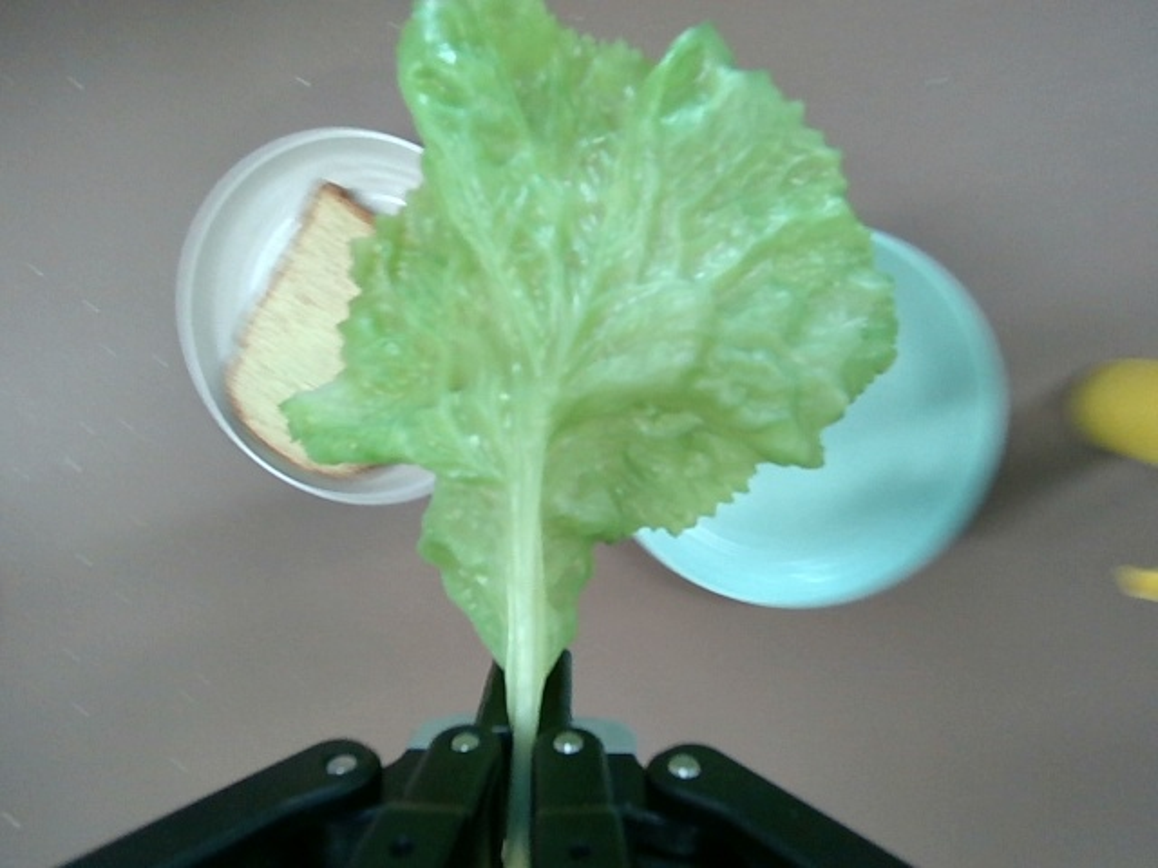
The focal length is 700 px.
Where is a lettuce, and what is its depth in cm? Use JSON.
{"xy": [597, 306], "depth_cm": 13.1}
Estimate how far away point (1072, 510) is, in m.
0.368
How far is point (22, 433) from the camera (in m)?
0.449
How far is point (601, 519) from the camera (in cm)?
14.3
